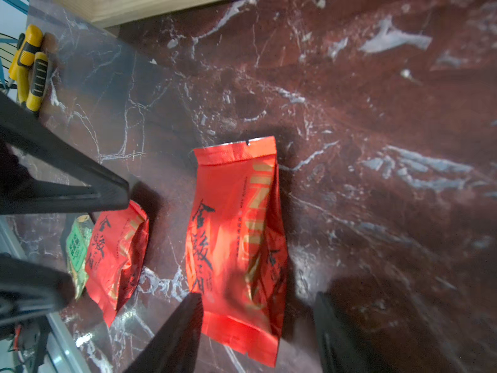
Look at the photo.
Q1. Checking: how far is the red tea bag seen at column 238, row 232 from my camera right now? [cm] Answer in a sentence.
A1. The distance from the camera to the red tea bag seen at column 238, row 232 is 10.0cm.

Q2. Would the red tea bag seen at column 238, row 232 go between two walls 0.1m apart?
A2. yes

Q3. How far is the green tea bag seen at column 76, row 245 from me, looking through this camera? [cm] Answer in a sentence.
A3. In this image, the depth of the green tea bag seen at column 76, row 245 is roughly 23.5cm.

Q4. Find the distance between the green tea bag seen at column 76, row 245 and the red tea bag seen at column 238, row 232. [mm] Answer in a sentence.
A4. The distance from the green tea bag seen at column 76, row 245 to the red tea bag seen at column 238, row 232 is 241mm.

